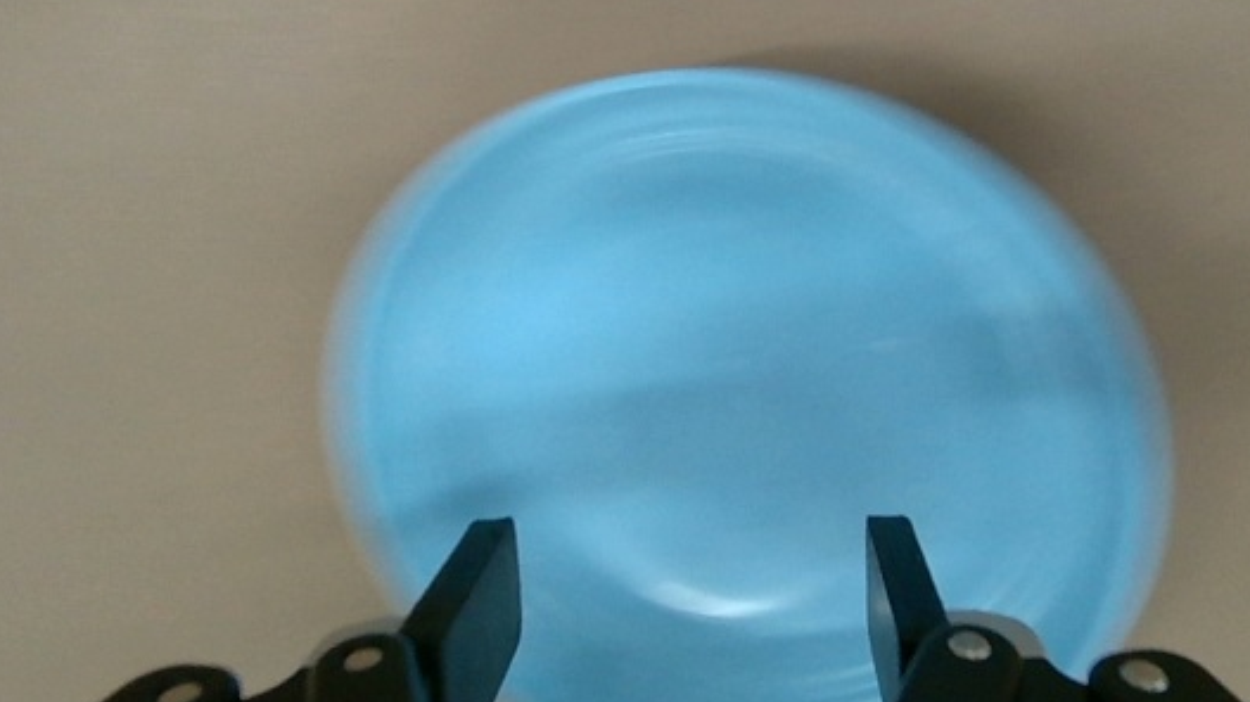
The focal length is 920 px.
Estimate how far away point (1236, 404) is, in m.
0.217
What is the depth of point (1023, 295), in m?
0.204
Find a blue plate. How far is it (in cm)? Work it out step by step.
Location: (689, 321)
Endpoints: (386, 574), (1095, 260)
Size in pixels = sqrt((1095 - 386)^2 + (574 - 260)^2) = 775 px
Physical size ≈ 20.3 cm
Depth = focal length * physical size / size in pixels = 920 * 20.3 / 775 = 24.1 cm
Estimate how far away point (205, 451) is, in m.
0.280
